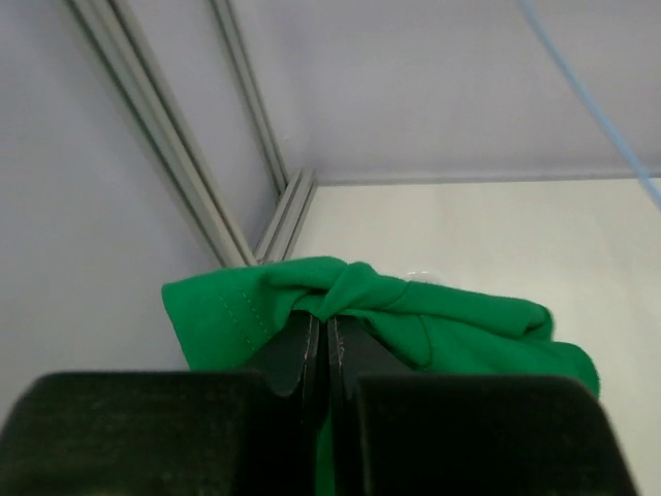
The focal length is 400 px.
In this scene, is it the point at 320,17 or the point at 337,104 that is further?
the point at 337,104

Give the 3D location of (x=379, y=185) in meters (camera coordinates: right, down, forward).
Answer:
(0.091, -0.127, 0.774)

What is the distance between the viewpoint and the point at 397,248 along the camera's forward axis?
64.7cm

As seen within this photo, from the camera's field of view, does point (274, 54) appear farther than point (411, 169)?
No

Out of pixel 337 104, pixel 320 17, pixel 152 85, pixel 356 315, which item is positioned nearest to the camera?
pixel 356 315

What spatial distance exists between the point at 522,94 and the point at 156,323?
61.1cm

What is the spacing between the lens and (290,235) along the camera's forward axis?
0.684 meters

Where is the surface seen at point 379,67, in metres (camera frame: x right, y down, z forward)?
(0.075, -0.291, 0.633)

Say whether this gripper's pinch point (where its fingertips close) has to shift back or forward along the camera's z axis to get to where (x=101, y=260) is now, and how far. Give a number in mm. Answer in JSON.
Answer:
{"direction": "forward", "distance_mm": 231}

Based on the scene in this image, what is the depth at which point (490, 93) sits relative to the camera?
62.5 centimetres

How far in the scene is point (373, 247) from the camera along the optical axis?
2.164 feet

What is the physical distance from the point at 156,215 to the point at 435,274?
385 mm

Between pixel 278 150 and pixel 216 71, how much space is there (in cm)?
20.9

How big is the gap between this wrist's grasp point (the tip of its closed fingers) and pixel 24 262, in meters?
0.291

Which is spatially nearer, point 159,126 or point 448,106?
point 159,126

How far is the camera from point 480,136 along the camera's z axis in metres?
0.681

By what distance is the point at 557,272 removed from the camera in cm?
55.5

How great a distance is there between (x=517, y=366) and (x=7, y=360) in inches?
14.24

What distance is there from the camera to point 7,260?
0.302m

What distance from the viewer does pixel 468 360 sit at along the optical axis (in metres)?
0.123

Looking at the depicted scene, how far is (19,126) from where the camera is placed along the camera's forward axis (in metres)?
0.300

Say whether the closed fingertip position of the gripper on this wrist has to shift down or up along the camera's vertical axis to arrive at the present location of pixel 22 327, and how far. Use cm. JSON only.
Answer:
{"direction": "down", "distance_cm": 4.0}

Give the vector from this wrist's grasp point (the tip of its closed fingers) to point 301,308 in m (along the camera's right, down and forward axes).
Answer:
(-0.007, -0.002, -0.029)

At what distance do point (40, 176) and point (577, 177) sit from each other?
2.454 ft

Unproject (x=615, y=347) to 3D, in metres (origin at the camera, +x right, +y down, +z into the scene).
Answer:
(0.333, 0.113, 0.468)

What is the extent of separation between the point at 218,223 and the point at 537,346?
0.400 m

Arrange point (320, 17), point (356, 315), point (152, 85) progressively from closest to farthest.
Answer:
point (356, 315), point (152, 85), point (320, 17)
